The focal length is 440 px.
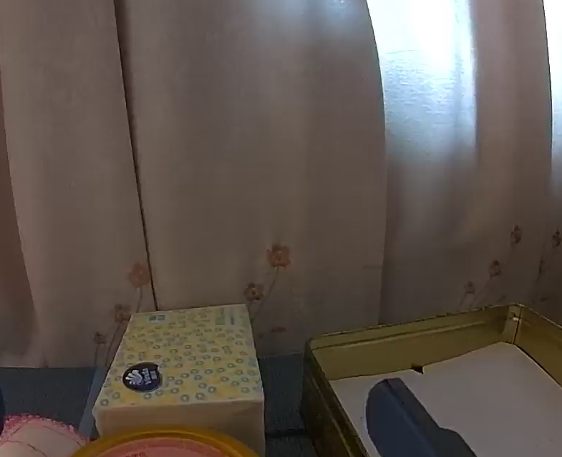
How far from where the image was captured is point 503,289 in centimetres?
39.9

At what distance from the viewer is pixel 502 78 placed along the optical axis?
0.334 meters

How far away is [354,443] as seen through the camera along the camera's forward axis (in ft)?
0.605

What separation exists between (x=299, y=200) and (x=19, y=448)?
0.826 ft

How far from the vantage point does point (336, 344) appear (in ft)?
0.962

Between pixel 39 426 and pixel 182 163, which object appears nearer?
pixel 39 426

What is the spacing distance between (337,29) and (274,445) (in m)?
0.283

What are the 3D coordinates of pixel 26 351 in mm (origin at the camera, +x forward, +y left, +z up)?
(329, 220, -108)

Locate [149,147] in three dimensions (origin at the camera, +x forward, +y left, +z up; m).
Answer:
(0.302, 0.093, 0.059)

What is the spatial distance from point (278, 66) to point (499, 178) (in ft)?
0.717

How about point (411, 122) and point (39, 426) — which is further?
point (411, 122)

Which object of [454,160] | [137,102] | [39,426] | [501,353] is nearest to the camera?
[39,426]

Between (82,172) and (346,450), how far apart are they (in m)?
0.250

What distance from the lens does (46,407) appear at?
267mm

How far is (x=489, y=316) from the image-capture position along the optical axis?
33.0 cm

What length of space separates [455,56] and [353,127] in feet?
0.394

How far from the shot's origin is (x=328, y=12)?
0.292m

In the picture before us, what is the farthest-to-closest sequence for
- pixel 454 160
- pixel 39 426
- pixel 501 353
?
1. pixel 454 160
2. pixel 501 353
3. pixel 39 426

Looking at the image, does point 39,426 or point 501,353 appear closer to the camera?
point 39,426

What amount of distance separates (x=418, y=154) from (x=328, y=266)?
11.8 centimetres

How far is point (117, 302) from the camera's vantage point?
1.078 ft

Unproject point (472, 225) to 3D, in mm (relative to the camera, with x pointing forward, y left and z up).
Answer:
(376, -177, 4)

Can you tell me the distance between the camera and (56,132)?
27.7cm
